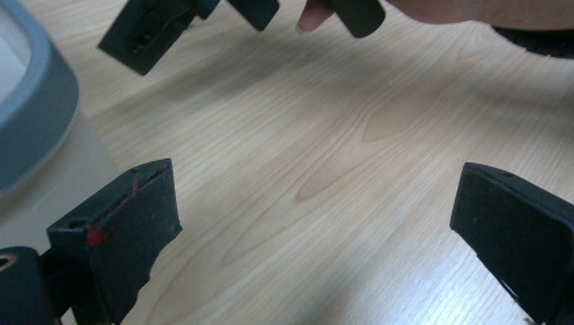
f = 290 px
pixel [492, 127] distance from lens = 8 inches
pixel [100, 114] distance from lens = 7 inches
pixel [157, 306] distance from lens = 5 inches
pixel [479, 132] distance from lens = 8 inches
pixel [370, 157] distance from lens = 7 inches
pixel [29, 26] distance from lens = 3 inches
